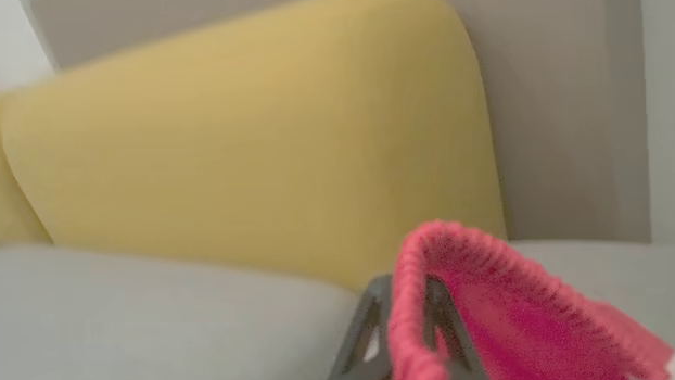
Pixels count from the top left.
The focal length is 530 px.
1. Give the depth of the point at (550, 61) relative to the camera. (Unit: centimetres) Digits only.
77.6
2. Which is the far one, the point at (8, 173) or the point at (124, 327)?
point at (8, 173)
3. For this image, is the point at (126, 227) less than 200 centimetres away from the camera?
yes
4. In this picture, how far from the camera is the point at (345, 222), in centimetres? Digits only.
71.3
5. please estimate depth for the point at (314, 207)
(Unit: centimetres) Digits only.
73.7
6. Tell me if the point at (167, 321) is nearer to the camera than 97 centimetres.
yes
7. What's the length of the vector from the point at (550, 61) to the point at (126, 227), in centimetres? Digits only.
86.4
